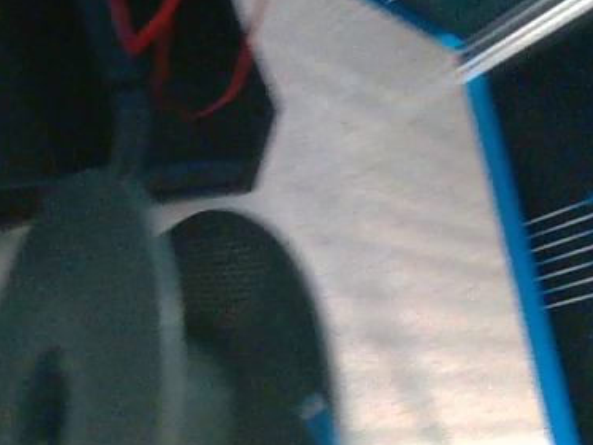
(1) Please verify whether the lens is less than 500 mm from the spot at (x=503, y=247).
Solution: No.
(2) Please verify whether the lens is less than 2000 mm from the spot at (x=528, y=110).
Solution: Yes.
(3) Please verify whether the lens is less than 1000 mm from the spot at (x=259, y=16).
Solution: Yes.
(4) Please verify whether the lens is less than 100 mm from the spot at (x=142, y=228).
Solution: No.
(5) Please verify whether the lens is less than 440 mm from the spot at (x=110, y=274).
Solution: Yes.
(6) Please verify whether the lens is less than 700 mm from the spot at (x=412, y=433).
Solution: Yes.
